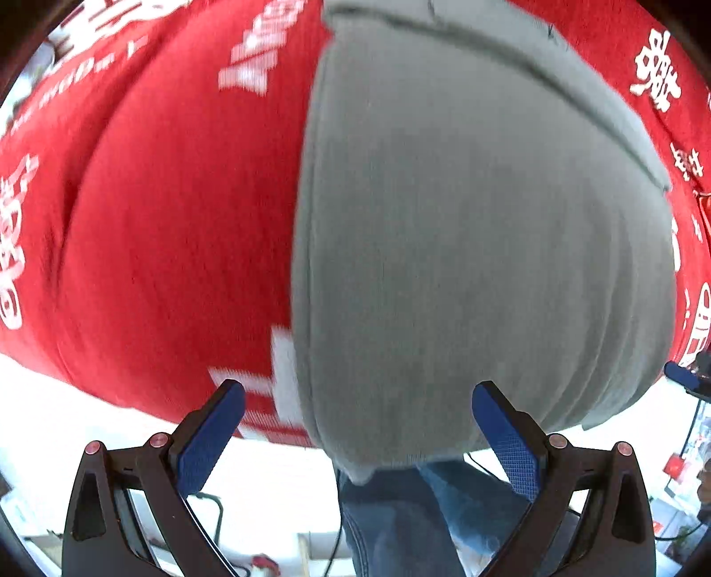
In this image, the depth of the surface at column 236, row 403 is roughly 9.9 cm.
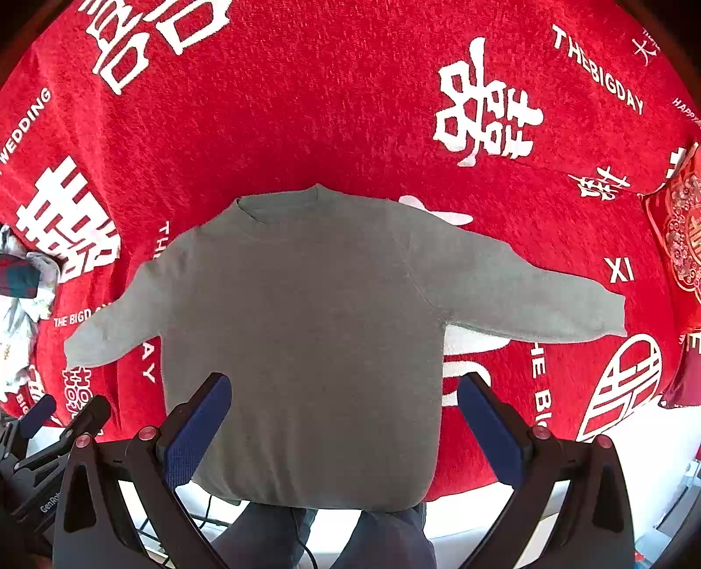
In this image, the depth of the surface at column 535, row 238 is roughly 37.9 cm.
